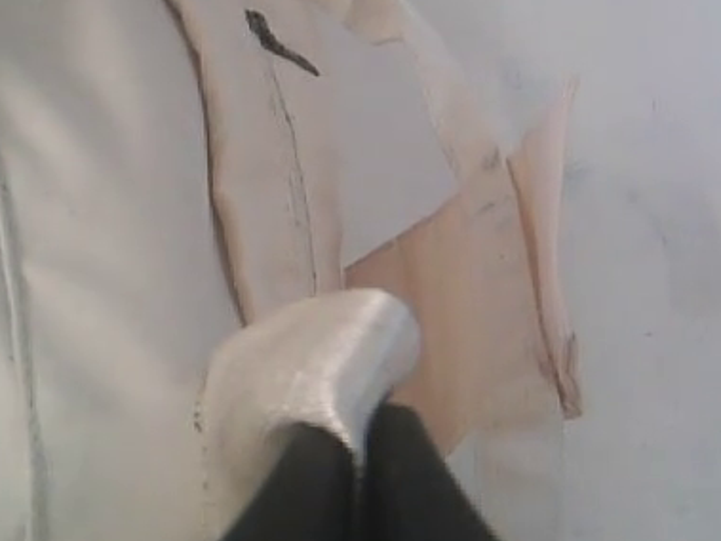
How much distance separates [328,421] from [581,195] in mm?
325

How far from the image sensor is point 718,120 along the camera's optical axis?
425 mm

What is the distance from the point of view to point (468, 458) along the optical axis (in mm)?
376

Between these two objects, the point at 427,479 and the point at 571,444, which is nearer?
the point at 427,479

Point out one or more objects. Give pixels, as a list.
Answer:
- shiny satin strap (316, 351)

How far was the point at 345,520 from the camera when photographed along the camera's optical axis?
92 mm

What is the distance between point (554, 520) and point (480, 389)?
0.187 feet

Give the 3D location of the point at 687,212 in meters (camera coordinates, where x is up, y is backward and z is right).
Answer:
(0.026, -0.411, 0.143)

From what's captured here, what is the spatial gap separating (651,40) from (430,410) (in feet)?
0.67

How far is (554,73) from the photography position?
0.43 m

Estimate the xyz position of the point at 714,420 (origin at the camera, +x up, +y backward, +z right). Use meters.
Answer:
(-0.060, -0.382, 0.142)

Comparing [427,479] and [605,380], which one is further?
[605,380]

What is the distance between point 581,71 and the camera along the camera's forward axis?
1.421 feet

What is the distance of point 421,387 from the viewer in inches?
15.03

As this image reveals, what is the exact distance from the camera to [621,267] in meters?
0.40

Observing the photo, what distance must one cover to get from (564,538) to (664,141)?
0.18 metres

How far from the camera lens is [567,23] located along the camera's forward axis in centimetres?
44.1
